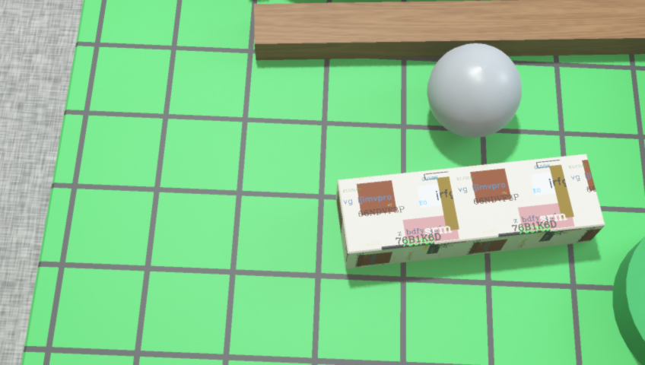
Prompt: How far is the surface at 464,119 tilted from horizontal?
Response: About 70°.

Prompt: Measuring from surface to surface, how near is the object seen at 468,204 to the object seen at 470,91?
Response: About 2.1 centimetres.

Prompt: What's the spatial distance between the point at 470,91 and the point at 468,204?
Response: About 6.5 centimetres.

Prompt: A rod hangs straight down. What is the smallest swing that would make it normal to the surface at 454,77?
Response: About 36°.

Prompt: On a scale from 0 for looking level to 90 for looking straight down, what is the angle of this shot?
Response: About 67°.

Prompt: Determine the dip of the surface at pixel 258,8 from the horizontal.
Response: About 0°.

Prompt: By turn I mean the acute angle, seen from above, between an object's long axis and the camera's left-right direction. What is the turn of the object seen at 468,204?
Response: About 7°.

